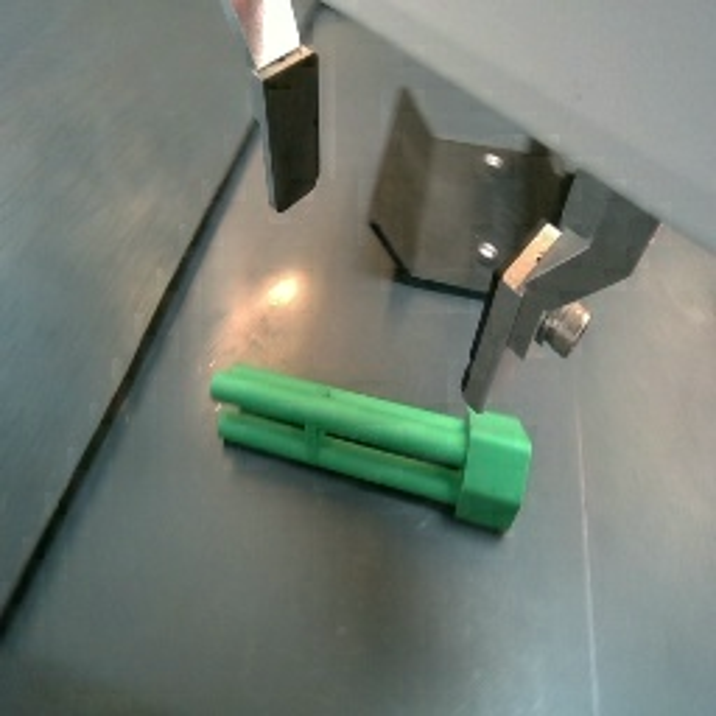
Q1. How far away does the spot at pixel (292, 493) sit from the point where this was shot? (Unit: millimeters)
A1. ~221 millimeters

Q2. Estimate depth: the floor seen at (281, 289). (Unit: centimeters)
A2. ~28.5 centimeters

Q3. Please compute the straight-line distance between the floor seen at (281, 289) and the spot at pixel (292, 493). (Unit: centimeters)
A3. ~10.8 centimeters

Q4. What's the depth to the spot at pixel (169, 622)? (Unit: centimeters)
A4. ~19.3 centimeters

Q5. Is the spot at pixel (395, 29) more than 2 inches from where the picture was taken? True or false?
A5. true

